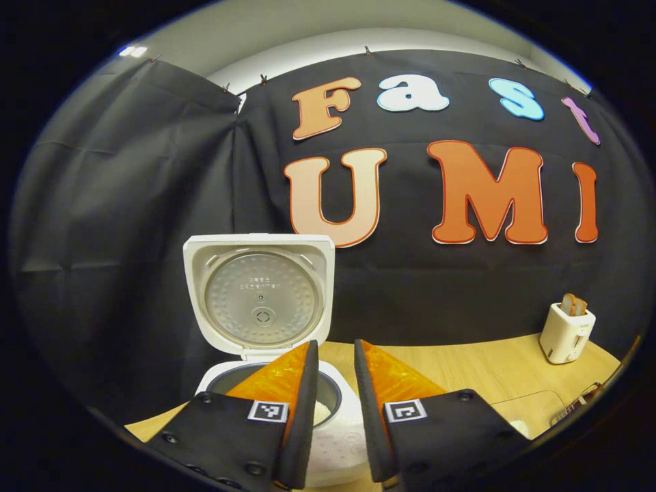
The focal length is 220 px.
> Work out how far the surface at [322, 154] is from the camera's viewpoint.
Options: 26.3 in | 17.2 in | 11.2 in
26.3 in
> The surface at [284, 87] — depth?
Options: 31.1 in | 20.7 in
31.1 in
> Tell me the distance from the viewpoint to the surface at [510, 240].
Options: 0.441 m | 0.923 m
0.441 m
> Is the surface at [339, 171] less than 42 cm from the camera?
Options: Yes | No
No
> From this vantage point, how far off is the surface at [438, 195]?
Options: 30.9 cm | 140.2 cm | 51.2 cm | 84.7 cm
51.2 cm
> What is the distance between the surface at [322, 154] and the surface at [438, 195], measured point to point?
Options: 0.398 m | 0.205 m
0.398 m
